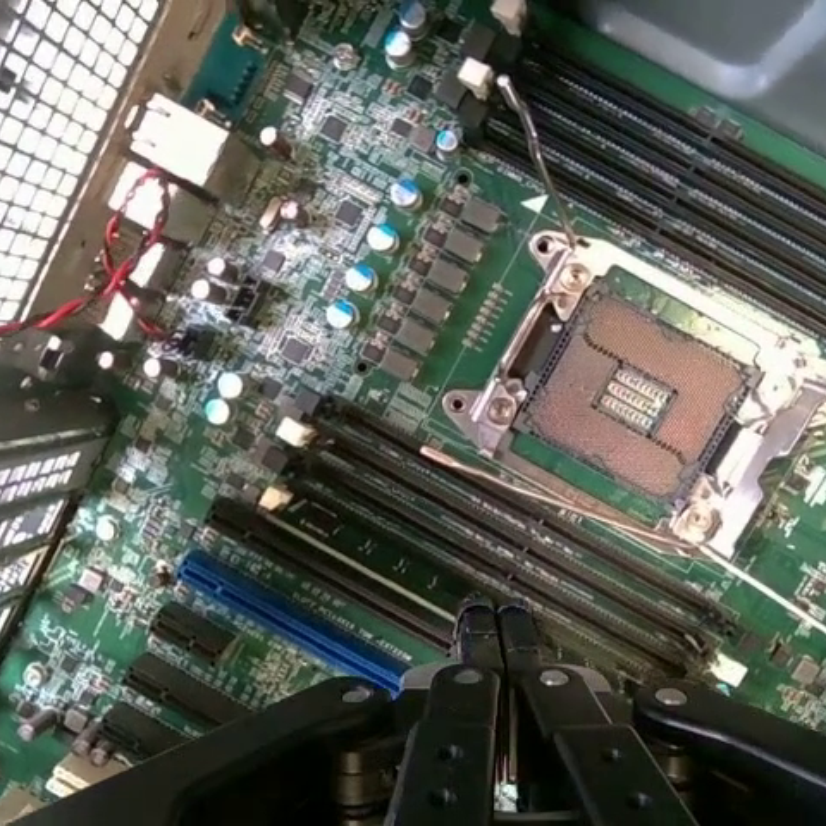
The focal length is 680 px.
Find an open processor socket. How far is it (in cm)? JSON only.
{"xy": [628, 396], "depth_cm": 21.1}
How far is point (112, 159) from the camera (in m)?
0.183
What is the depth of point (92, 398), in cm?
22.1
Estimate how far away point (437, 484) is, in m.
0.217
